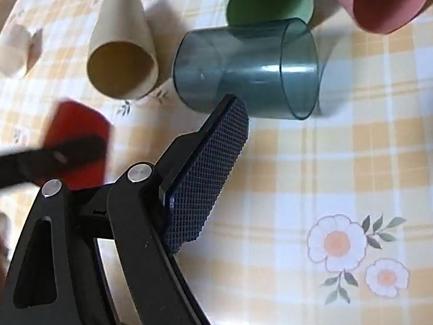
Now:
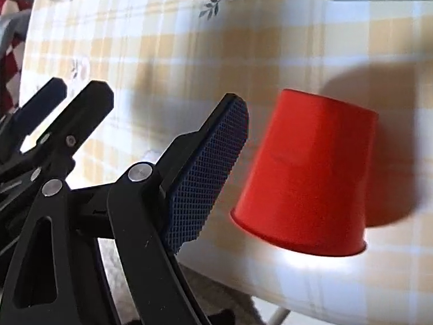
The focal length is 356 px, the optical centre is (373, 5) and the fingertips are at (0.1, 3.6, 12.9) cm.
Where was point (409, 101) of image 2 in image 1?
[242, 186]
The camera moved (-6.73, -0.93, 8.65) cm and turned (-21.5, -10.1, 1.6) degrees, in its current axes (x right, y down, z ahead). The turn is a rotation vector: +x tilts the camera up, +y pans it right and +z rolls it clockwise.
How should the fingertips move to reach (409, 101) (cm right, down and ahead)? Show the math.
In image 1: (242, 186)
Lens distortion: too large to triangulate
Depth ≈ 17.8 cm
Right of the camera = (x - centre x) * depth / focal length = (409 - 373) * 17.8 / 356 = 1.8 cm
Down from the camera = (y - centre y) * depth / focal length = (101 - 5) * 17.8 / 356 = 4.8 cm
From the fingertips = (right, down, depth) - fingertips = (1.8, 4.8, 17.8) - (0.1, 3.6, 12.9) = (1.7, 1.2, 4.9) cm
Between the fingers? no
